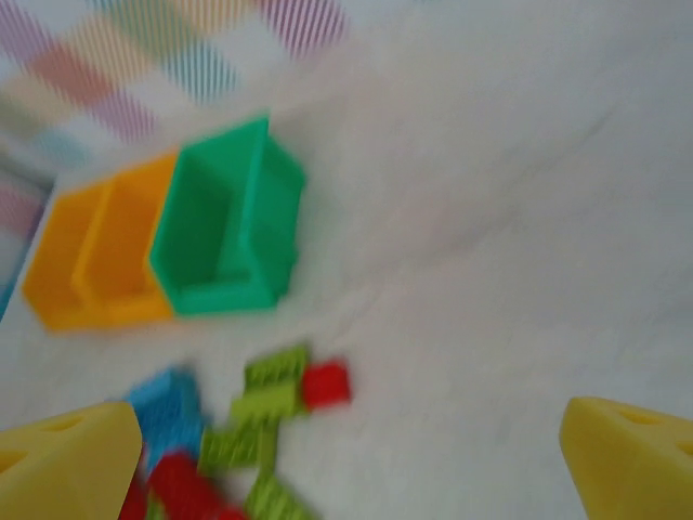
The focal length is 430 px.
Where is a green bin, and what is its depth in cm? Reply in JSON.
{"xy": [222, 255], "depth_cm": 47.2}
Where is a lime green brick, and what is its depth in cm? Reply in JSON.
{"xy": [285, 365], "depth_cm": 35.2}
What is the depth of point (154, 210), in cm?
55.4
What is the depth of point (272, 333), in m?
0.388
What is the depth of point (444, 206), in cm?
35.2
